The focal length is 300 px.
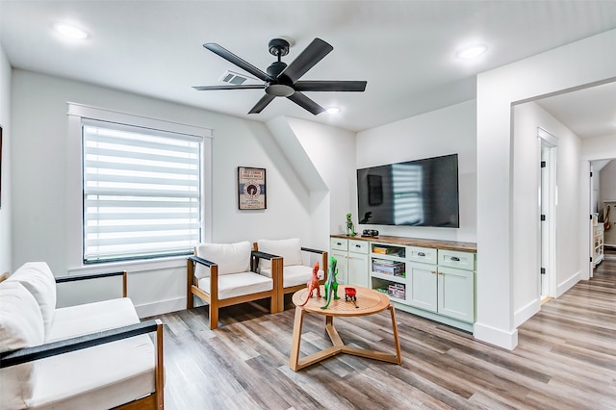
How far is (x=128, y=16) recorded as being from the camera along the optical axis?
1988 mm

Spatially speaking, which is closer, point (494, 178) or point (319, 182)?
point (494, 178)

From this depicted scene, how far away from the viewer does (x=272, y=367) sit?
2.38m

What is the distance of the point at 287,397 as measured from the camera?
201 cm

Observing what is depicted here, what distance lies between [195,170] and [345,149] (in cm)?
232

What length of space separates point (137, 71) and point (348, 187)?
3199 mm

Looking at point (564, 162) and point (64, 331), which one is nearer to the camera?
point (64, 331)

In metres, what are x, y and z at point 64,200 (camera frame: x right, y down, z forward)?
(-2.44, -0.04, 2.98)

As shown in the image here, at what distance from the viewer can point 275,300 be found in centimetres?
362

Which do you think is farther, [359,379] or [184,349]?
[184,349]

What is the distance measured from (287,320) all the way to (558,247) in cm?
377

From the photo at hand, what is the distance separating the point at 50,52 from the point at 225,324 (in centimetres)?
297

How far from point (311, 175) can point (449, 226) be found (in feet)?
6.83

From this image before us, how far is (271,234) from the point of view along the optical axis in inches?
176

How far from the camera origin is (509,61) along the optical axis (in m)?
2.56

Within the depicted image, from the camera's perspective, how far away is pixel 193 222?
3.88 m

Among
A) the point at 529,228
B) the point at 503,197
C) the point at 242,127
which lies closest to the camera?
the point at 503,197

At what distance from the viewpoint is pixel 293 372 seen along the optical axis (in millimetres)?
2293

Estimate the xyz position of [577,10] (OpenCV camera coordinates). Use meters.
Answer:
(1.72, -1.24, 1.90)

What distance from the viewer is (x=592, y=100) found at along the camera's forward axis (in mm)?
3354

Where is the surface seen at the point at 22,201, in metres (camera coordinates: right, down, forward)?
(-2.66, -0.03, 2.77)

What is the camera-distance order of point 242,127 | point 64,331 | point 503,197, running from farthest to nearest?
point 242,127 > point 503,197 > point 64,331

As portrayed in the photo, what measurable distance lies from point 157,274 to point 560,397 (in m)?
3.85
